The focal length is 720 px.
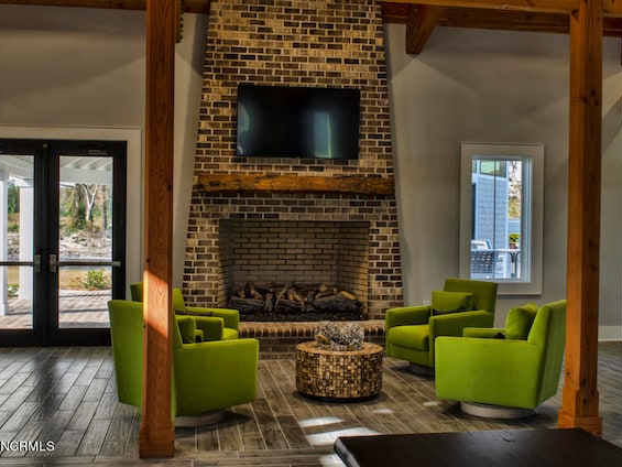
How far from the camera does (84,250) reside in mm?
8267

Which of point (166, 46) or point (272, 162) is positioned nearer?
point (166, 46)

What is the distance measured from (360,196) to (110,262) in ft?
9.77

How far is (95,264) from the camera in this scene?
325 inches

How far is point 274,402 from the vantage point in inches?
226

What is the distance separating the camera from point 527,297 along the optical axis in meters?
9.00

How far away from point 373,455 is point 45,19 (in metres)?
7.24

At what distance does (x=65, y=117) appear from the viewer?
8.18 metres

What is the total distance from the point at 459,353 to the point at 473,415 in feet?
1.62

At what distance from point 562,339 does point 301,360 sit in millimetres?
2038

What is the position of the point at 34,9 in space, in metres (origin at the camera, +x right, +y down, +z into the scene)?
(-3.15, -2.56, 8.17)

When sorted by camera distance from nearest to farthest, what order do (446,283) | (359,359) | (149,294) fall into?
(149,294) < (359,359) < (446,283)

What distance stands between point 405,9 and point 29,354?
5873mm

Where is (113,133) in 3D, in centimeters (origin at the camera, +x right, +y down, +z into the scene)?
(-227, -115, 824)

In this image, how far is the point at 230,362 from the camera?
200 inches

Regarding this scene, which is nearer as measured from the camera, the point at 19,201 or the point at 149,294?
the point at 149,294

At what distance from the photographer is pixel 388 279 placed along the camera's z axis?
8.34 m

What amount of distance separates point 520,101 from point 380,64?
1934 millimetres

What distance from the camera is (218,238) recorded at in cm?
810

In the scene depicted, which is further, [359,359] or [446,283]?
[446,283]

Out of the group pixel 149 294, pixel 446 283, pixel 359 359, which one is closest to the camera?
pixel 149 294

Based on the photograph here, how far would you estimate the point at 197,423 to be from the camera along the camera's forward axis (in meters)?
5.07

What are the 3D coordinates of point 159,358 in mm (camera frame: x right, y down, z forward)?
(-944, 776, 4452)
